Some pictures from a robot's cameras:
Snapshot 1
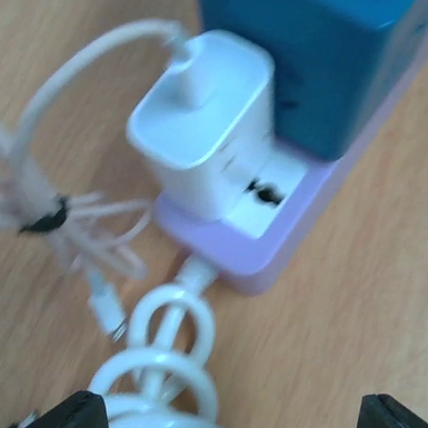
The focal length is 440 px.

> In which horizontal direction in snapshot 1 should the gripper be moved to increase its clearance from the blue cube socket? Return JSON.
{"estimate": "left"}
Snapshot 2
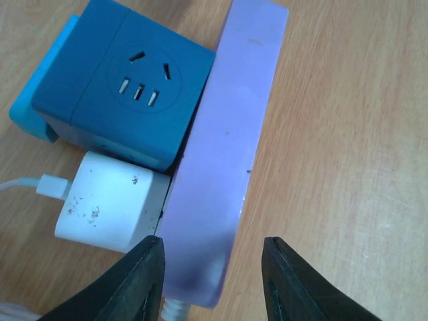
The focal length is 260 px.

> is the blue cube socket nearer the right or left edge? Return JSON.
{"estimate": "left"}
